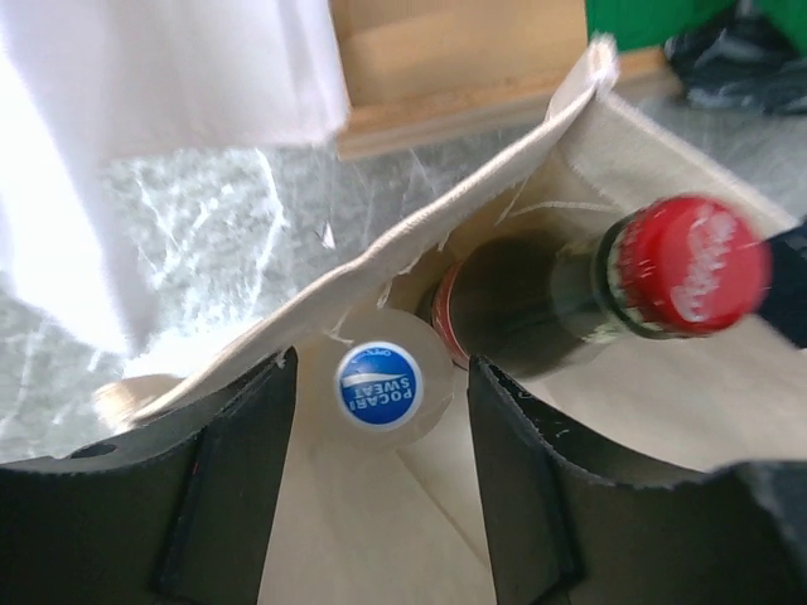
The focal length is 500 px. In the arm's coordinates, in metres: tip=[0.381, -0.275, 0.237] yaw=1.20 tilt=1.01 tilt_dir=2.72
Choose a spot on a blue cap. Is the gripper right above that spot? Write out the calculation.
Blue cap: at (380, 378)
Going straight down, the gripper lands at: (380, 364)
Error right in the image ~ 0.001 m
Error up in the image ~ -0.004 m
Image right, in the arm's axes = (cos(yaw), sin(yaw)) = (cos(1.20), sin(1.20)) = (0.362, 0.932)
Image up, in the arm's axes = (-sin(yaw), cos(yaw)) = (-0.932, 0.362)
Move = error right * image right + error up * image up = 0.001 * (0.362, 0.932) + (-0.004) * (-0.932, 0.362) = (0.004, -0.001) m
Goal = tip + move = (0.381, -0.275) + (0.004, -0.001) = (0.385, -0.276) m
Distance to move = sqrt(0.004**2 + (-0.001)**2) = 0.004 m
Lined up (within 0.02 m)? 0.004 < 0.02, so yes
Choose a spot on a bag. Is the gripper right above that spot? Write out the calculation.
Bag: at (376, 528)
Going straight down, the gripper lands at: (380, 364)
Error right in the image ~ 0.004 m
Error up in the image ~ -0.088 m
Image right, in the arm's axes = (cos(yaw), sin(yaw)) = (cos(1.20), sin(1.20)) = (0.362, 0.932)
Image up, in the arm's axes = (-sin(yaw), cos(yaw)) = (-0.932, 0.362)
Move = error right * image right + error up * image up = 0.004 * (0.362, 0.932) + (-0.088) * (-0.932, 0.362) = (0.083, -0.028) m
Goal = tip + move = (0.381, -0.275) + (0.083, -0.028) = (0.464, -0.303) m
Distance to move = sqrt(0.083**2 + (-0.028)**2) = 0.088 m
Lined up (within 0.02 m)? 0.088 >= 0.02, so no
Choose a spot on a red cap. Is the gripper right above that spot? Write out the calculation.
Red cap: at (694, 261)
Going straight down, the gripper lands at: (380, 364)
Error right in the image ~ 0.053 m
Error up in the image ~ 0.020 m
Image right, in the arm's axes = (cos(yaw), sin(yaw)) = (cos(1.20), sin(1.20)) = (0.362, 0.932)
Image up, in the arm's axes = (-sin(yaw), cos(yaw)) = (-0.932, 0.362)
Move = error right * image right + error up * image up = 0.053 * (0.362, 0.932) + 0.020 * (-0.932, 0.362) = (0.001, 0.057) m
Goal = tip + move = (0.381, -0.275) + (0.001, 0.057) = (0.382, -0.218) m
Distance to move = sqrt(0.001**2 + 0.057**2) = 0.057 m
Lined up (within 0.02 m)? 0.057 >= 0.02, so no
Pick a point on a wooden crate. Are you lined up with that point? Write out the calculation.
Wooden crate: at (438, 69)
Going straight down, the gripper lands at: (380, 364)
Error right in the image ~ 0.048 m
Error up in the image ~ 0.229 m
Image right, in the arm's axes = (cos(yaw), sin(yaw)) = (cos(1.20), sin(1.20)) = (0.362, 0.932)
Image up, in the arm's axes = (-sin(yaw), cos(yaw)) = (-0.932, 0.362)
Move = error right * image right + error up * image up = 0.048 * (0.362, 0.932) + 0.229 * (-0.932, 0.362) = (-0.196, 0.128) m
Goal = tip + move = (0.381, -0.275) + (-0.196, 0.128) = (0.185, -0.147) m
Distance to move = sqrt((-0.196)**2 + 0.128**2) = 0.234 m
Lined up (within 0.02 m)? 0.234 >= 0.02, so no
